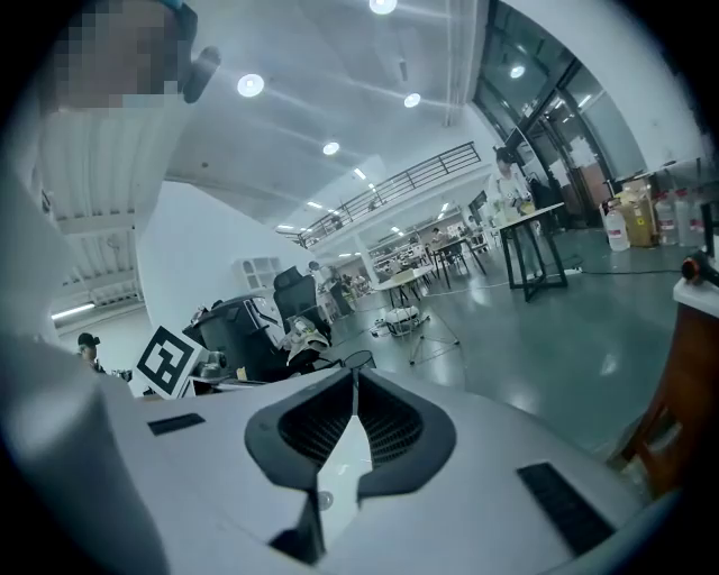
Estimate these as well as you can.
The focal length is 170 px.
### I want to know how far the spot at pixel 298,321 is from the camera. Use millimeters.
1540

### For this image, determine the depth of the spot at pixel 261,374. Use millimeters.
1301

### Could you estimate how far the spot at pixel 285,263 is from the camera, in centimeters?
396.8

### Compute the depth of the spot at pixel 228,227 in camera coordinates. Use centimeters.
285.4

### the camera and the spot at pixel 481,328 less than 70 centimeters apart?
No.

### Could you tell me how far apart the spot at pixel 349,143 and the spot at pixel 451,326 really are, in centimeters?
640.0

